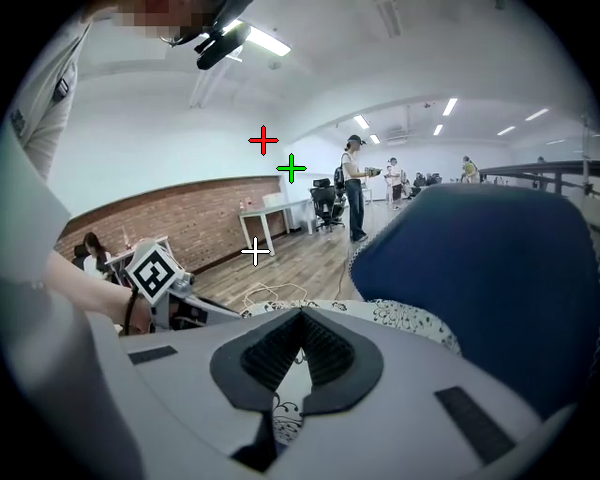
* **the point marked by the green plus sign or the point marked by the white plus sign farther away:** The point marked by the green plus sign
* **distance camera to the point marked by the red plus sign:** 266 cm
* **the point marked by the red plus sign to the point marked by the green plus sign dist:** 90 cm
